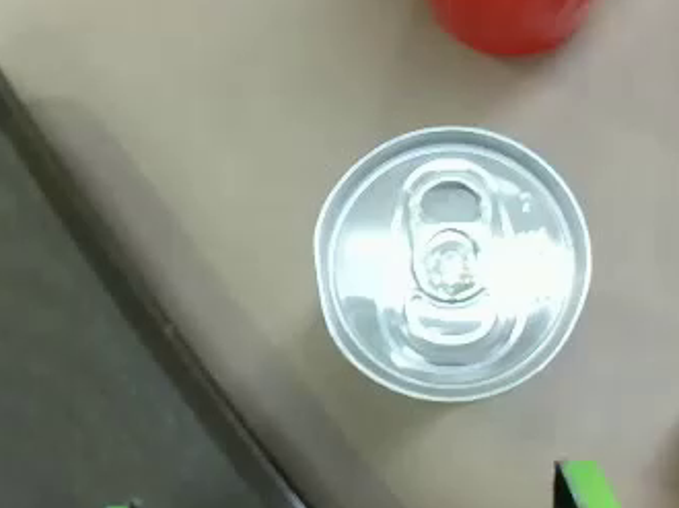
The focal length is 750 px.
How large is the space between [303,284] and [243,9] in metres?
0.10

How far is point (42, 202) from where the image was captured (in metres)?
0.24

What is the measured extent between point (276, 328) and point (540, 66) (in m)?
0.13

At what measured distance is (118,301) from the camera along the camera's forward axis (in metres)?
0.23

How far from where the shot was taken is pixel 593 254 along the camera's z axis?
24.5cm

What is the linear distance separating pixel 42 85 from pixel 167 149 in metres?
0.06

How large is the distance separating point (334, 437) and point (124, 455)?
2.64 inches

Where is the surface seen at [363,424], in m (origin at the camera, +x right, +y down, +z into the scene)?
(0.008, 0.055, 0.237)

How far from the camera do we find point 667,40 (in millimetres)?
259

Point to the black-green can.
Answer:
(449,262)

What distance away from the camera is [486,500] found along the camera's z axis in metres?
0.23

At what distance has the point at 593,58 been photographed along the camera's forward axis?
25.8 centimetres

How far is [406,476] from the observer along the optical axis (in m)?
0.23

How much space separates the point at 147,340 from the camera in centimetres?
22.4

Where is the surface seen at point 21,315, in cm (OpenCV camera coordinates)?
(-10.5, 2.1, 23.1)
